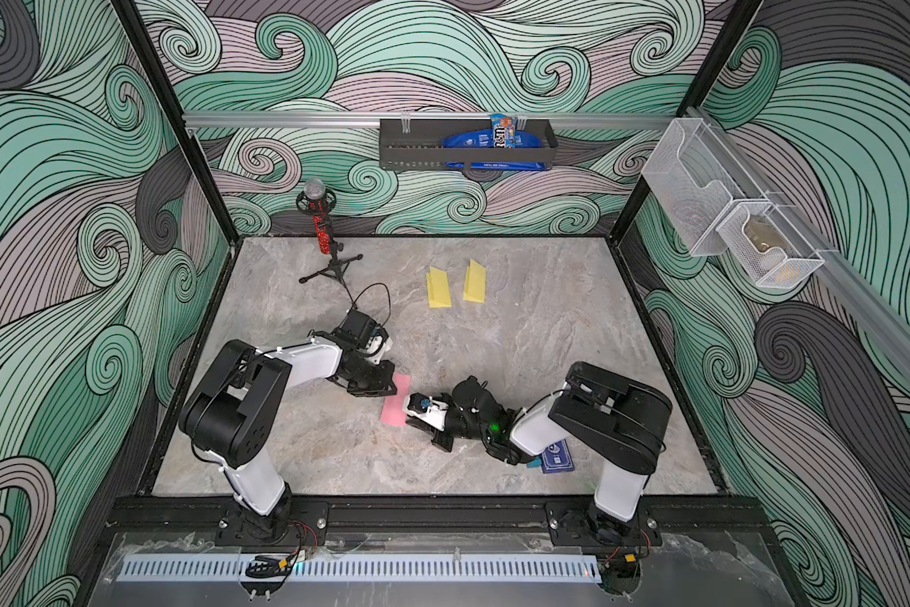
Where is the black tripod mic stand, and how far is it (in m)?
(321, 201), 0.977 m
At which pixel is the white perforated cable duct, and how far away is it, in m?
(135, 568), 0.705 m
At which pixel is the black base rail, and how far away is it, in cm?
(122, 521), 76.0 cm
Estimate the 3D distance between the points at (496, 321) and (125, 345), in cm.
83.1
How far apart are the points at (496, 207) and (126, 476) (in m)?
1.100
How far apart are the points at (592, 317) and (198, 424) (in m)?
0.938
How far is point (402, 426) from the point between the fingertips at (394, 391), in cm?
8.1
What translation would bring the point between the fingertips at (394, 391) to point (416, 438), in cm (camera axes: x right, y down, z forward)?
4.8, 8.1, -6.1
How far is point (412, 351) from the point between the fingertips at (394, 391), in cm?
11.4
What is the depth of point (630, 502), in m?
0.585
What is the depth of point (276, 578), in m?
0.697
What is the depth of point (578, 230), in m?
1.270
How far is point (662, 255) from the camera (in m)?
1.065
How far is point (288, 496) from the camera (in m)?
0.674
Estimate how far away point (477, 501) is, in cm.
78.1
